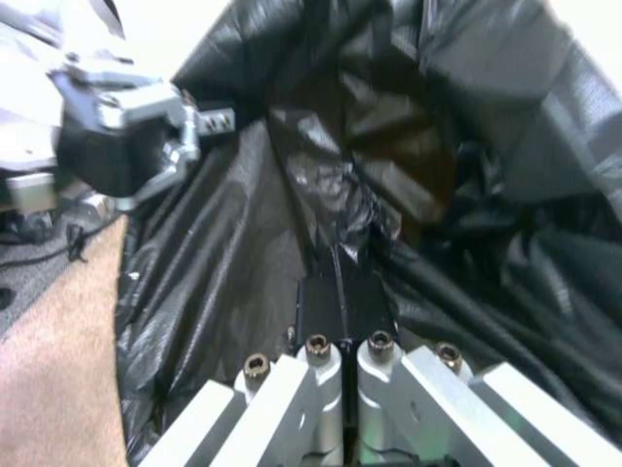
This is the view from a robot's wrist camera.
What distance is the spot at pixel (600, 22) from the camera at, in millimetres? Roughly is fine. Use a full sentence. The spot at pixel (600, 22) has a depth from the camera of 358mm.
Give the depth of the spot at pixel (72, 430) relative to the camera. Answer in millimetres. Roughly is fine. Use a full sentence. The spot at pixel (72, 430) lies at roughly 476mm from the camera.
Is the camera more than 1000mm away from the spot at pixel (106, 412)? no
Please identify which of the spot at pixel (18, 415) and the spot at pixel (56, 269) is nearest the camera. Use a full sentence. Of the spot at pixel (18, 415) and the spot at pixel (56, 269), nearest the camera position is the spot at pixel (18, 415).
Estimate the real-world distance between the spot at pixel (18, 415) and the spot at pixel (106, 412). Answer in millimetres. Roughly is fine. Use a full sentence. The Euclidean distance from the spot at pixel (18, 415) to the spot at pixel (106, 412) measures 133mm.
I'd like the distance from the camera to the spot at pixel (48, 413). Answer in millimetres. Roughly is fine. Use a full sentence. The camera sees the spot at pixel (48, 413) at a depth of 489mm.
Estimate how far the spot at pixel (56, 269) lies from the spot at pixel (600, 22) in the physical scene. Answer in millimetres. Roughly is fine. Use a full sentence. The real-world distance between the spot at pixel (600, 22) and the spot at pixel (56, 269) is approximately 920mm.
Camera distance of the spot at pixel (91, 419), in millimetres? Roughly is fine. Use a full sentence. The camera is separated from the spot at pixel (91, 419) by 485mm.
